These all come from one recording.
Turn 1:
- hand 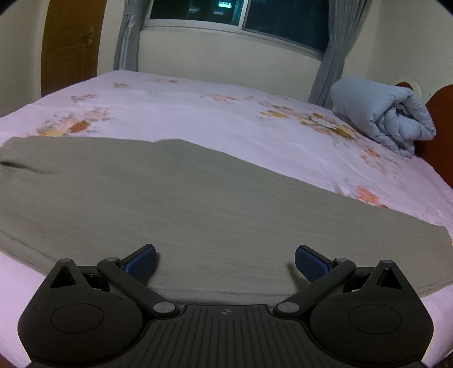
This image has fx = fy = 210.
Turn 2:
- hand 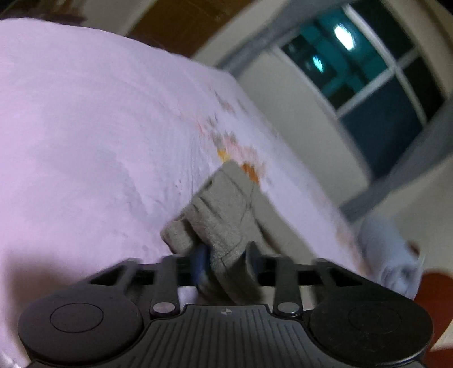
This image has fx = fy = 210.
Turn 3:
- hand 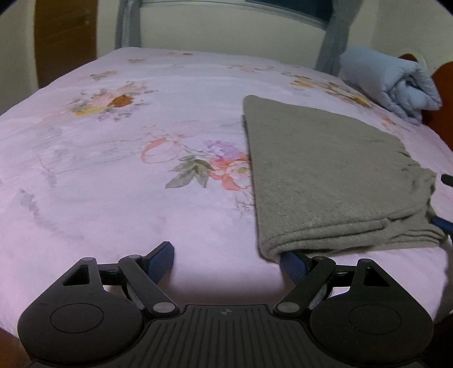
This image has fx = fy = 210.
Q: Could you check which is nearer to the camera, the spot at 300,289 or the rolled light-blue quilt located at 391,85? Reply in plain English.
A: Looking at the spot at 300,289 and the rolled light-blue quilt located at 391,85, the camera sits closer to the spot at 300,289.
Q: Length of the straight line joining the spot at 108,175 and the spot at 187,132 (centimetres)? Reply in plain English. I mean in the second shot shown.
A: Straight-line distance, the spot at 108,175 to the spot at 187,132: 17.5 cm.
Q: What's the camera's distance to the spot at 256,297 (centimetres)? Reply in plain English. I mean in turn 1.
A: The range from the camera to the spot at 256,297 is 15.0 cm.
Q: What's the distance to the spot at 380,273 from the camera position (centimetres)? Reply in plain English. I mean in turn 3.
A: The spot at 380,273 lies at roughly 7.2 cm from the camera.
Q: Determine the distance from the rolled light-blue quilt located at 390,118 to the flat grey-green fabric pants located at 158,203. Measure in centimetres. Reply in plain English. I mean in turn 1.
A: The flat grey-green fabric pants located at 158,203 lies at a distance from the rolled light-blue quilt located at 390,118 of about 105.4 cm.
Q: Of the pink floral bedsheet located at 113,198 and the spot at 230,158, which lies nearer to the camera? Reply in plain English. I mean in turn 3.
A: From the camera's viewpoint, the closer of the pink floral bedsheet located at 113,198 and the spot at 230,158 is the pink floral bedsheet located at 113,198.
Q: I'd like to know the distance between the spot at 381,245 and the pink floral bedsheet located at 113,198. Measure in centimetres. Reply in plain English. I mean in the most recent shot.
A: The distance of the spot at 381,245 from the pink floral bedsheet located at 113,198 is about 26.2 cm.
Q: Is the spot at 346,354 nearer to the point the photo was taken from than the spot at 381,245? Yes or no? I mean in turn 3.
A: yes
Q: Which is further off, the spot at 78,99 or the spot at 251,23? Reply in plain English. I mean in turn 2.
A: As for the spot at 78,99 and the spot at 251,23, the farther away is the spot at 251,23.
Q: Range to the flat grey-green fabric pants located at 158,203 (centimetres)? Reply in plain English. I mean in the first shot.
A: The depth of the flat grey-green fabric pants located at 158,203 is 21.2 cm.
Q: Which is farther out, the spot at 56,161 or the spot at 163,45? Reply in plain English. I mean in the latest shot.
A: For the spot at 56,161 versus the spot at 163,45, the deeper object is the spot at 163,45.
